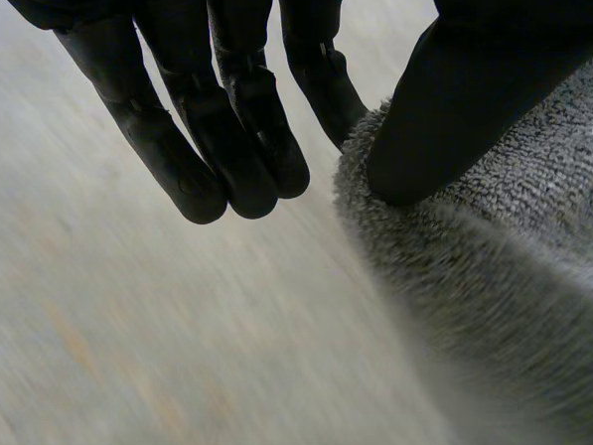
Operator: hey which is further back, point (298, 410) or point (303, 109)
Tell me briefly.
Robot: Point (303, 109), I'd say.
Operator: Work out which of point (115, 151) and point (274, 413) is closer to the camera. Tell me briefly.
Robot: Point (274, 413).
